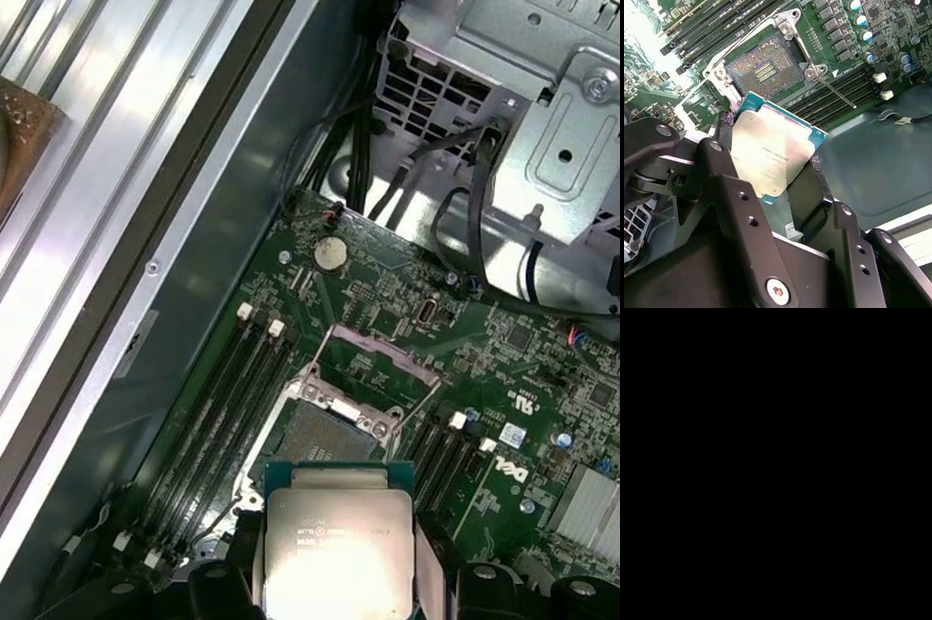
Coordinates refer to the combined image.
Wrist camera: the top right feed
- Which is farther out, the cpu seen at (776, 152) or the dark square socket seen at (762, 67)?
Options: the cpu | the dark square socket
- the dark square socket
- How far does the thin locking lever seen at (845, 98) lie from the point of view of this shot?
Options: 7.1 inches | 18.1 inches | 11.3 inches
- 11.3 inches
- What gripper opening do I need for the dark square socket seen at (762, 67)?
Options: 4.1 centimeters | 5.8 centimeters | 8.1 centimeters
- 5.8 centimeters
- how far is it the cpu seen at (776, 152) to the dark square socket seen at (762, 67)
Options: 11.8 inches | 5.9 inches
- 5.9 inches
